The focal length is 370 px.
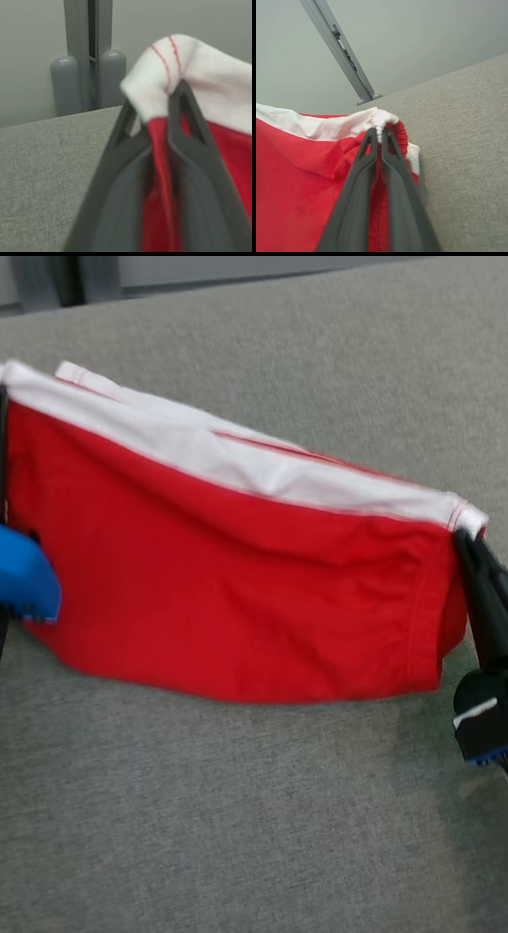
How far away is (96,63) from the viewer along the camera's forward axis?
546mm

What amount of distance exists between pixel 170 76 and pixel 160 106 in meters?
0.01

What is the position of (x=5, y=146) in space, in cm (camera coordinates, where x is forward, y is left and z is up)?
(25.7, 7.9, -1.2)

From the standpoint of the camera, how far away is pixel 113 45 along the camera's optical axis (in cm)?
52.9

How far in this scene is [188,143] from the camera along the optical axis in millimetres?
79

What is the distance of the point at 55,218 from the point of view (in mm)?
207

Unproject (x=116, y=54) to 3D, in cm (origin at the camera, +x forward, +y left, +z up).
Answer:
(53.4, 1.3, 10.4)

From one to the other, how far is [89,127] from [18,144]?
4.8 cm

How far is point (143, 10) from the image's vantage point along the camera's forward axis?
49.5cm

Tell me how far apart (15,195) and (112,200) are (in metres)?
0.16

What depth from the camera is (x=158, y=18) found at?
1.677 ft

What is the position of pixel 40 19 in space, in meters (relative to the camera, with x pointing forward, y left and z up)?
(0.466, 0.109, 0.136)

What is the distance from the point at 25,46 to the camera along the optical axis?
48.9 centimetres

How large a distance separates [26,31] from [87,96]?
0.14 meters

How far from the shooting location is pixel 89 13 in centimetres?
49.4

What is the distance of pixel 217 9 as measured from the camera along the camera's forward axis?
1.712 ft
